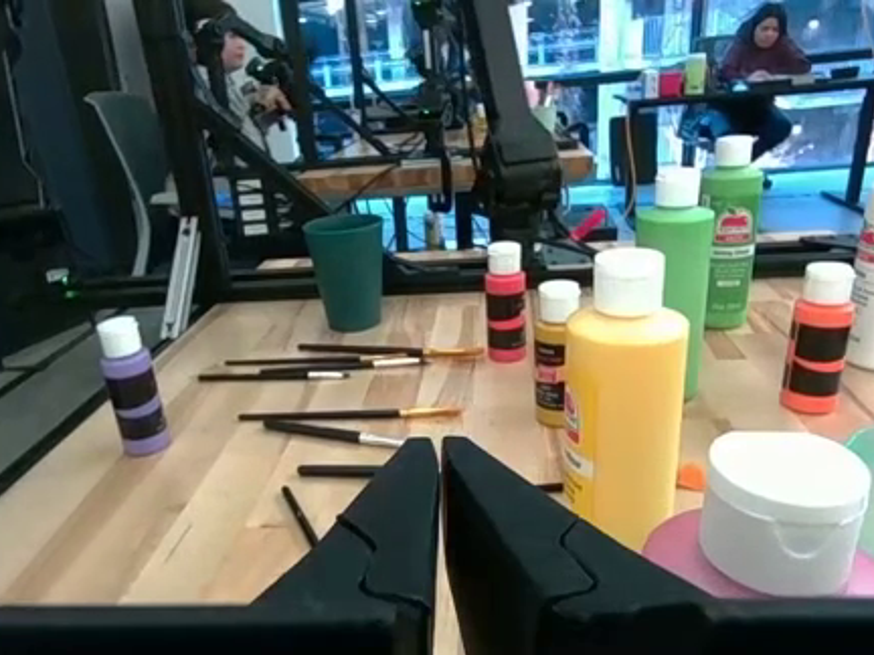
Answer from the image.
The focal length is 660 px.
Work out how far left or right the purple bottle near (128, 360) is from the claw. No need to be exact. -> left: 0.19 meters
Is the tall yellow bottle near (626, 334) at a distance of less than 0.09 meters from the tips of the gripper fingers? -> no
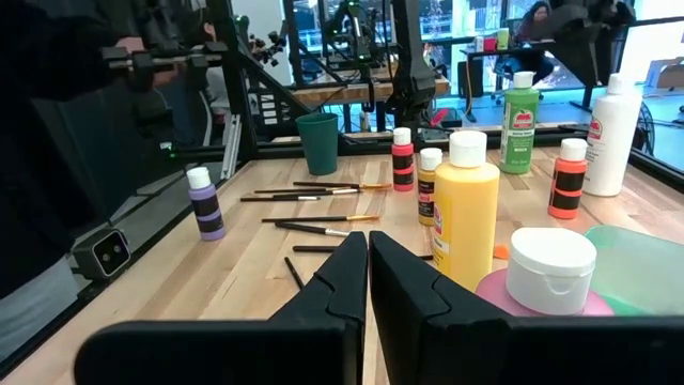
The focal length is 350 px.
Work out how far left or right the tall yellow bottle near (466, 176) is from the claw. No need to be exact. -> right: 0.08 meters
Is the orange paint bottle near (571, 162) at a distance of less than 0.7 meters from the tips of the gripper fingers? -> yes
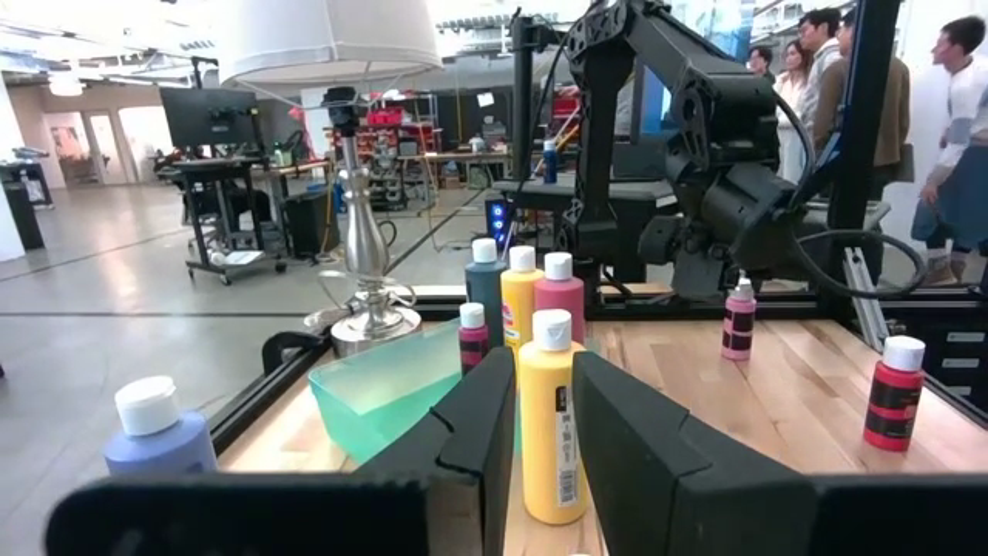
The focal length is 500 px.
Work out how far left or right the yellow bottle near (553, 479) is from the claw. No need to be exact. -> right: 0.03 meters
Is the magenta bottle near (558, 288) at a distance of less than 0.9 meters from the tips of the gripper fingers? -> yes
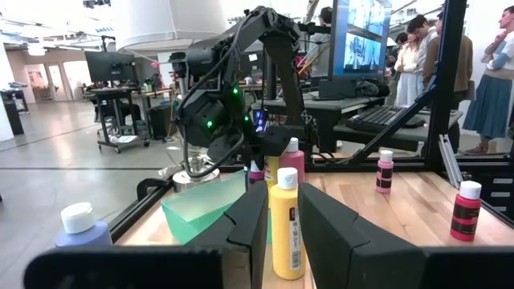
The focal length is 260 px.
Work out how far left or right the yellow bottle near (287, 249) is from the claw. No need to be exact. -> right: 0.03 meters
